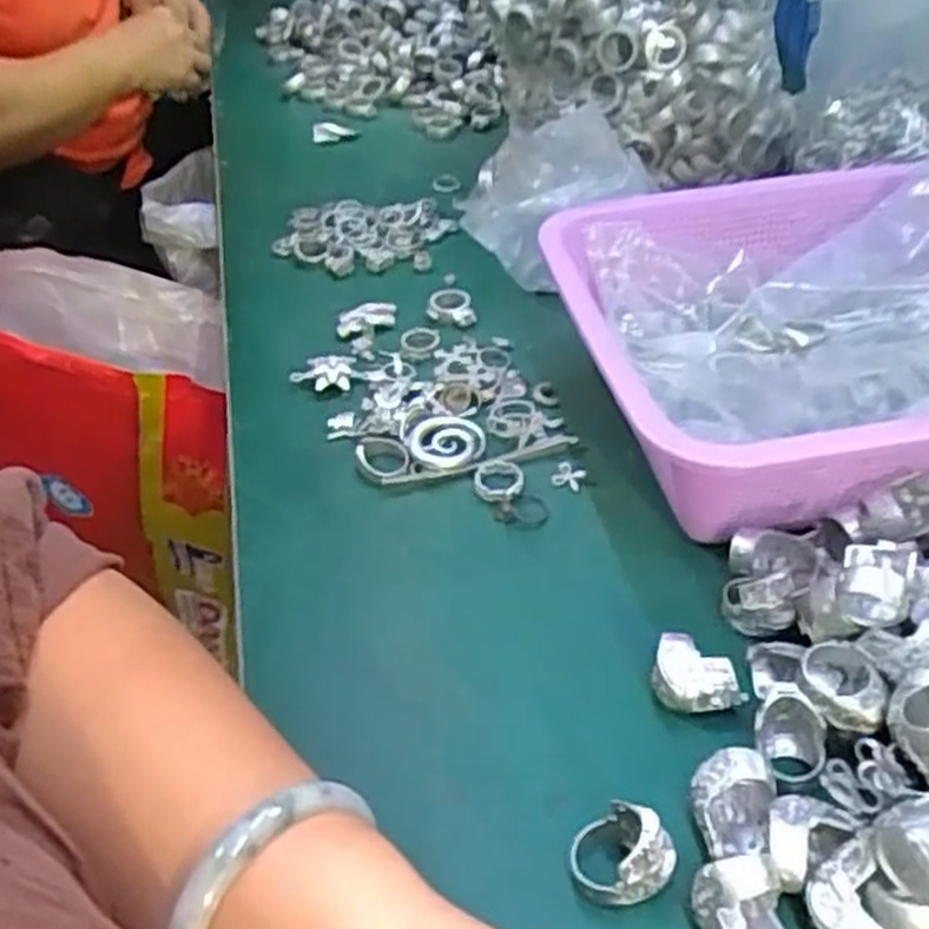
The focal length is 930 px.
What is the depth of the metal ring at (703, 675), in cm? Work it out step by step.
Endpoints: (650, 679), (738, 679)
Real span ~ 3.3 cm
Span in pixels = 738 - 650 = 88 px
Distance = focal length * real span / span in pixels = 930 * 3.3 / 88 = 34.9 cm
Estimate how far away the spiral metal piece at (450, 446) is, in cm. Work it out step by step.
Endpoints: (406, 442), (486, 442)
Real span ~ 4.1 cm
Span in pixels = 486 - 406 = 80 px
Distance = focal length * real span / span in pixels = 930 * 4.1 / 80 = 47.7 cm
